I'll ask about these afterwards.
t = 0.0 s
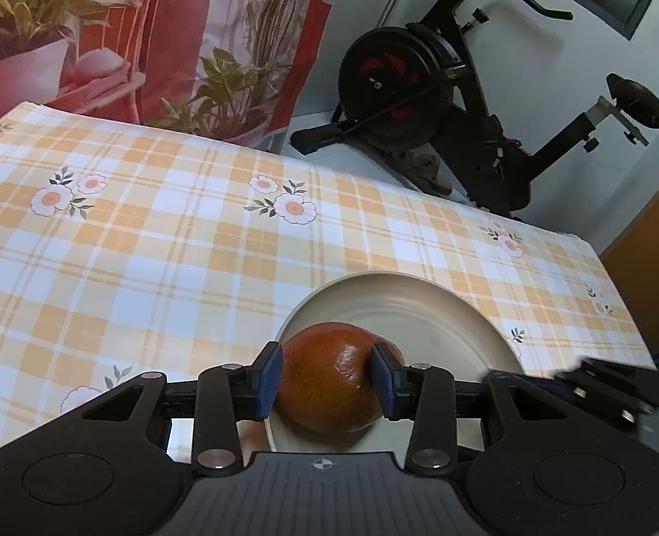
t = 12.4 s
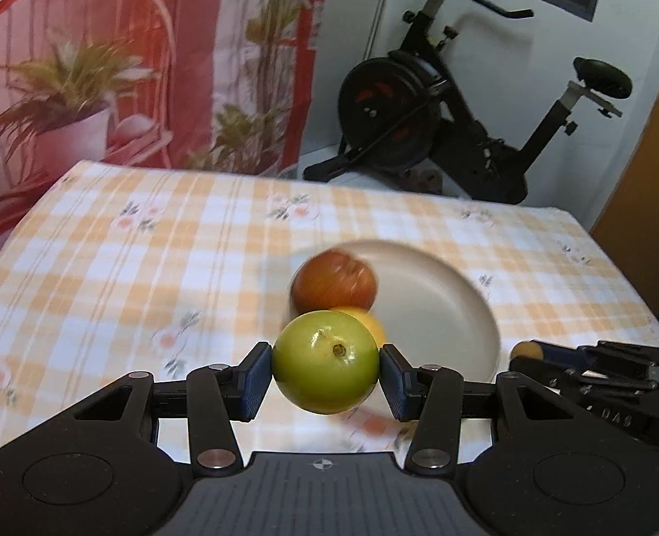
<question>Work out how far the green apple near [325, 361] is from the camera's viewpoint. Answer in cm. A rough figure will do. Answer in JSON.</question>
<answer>{"value_cm": 13}</answer>
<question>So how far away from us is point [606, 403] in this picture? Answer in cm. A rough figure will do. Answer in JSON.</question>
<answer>{"value_cm": 15}</answer>
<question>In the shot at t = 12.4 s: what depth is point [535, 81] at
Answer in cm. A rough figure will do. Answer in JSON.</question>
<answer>{"value_cm": 111}</answer>
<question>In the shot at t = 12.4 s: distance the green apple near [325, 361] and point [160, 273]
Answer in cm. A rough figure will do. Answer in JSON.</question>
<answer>{"value_cm": 26}</answer>
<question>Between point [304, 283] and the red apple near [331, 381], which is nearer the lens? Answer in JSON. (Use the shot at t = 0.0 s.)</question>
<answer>{"value": "red apple near [331, 381]"}</answer>
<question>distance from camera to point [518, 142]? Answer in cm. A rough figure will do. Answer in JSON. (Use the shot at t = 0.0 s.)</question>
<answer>{"value_cm": 85}</answer>
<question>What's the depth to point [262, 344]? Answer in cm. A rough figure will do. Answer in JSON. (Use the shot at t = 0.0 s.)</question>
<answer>{"value_cm": 22}</answer>
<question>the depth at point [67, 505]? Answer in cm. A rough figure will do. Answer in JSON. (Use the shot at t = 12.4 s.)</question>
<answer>{"value_cm": 4}</answer>
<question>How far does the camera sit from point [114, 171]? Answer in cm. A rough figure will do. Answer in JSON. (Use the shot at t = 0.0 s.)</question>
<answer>{"value_cm": 27}</answer>
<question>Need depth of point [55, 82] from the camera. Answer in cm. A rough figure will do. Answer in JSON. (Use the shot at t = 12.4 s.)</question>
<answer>{"value_cm": 37}</answer>
